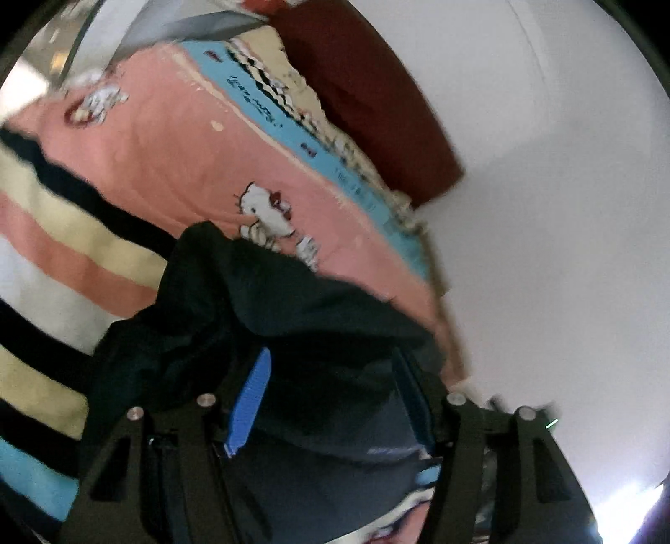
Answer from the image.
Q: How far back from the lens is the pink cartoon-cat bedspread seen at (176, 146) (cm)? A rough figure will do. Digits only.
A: 33
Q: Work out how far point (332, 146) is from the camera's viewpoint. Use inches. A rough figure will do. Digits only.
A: 41
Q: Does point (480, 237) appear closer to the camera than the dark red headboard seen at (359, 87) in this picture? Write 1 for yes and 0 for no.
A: 0
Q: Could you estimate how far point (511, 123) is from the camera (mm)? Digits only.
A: 1163
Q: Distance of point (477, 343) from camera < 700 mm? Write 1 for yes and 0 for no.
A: 0
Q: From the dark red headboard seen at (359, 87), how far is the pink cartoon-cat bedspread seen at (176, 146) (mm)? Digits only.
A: 1101
